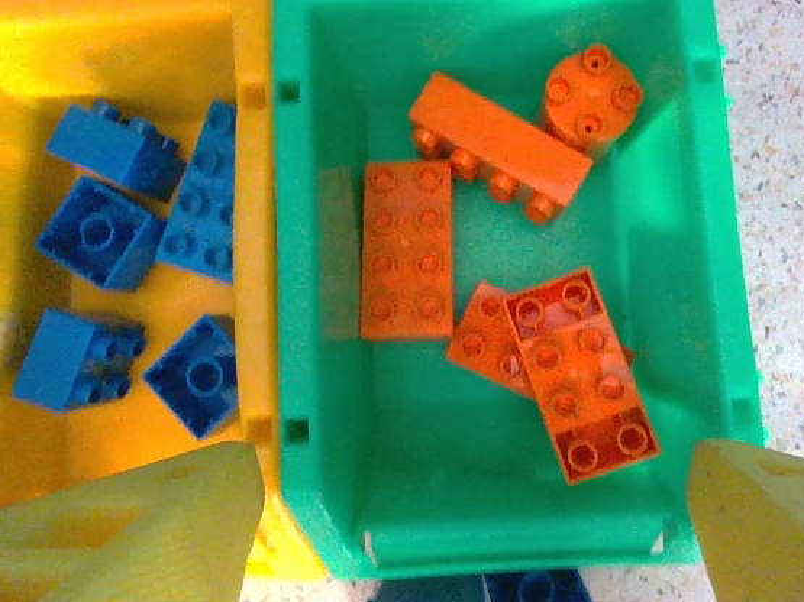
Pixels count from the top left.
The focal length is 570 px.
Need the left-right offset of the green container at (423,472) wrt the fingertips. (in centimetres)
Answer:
1.8 cm to the left
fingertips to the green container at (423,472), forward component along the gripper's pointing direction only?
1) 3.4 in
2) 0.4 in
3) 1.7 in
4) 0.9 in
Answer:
1
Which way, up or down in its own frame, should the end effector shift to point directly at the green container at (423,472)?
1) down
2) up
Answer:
1
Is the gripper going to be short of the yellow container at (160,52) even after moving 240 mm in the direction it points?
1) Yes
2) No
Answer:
2
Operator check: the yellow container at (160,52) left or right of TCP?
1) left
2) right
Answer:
1
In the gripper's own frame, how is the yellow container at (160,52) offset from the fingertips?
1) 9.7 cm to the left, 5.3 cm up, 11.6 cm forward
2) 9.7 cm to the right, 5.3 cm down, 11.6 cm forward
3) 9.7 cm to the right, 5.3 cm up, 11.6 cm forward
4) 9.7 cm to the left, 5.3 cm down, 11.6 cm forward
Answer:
1
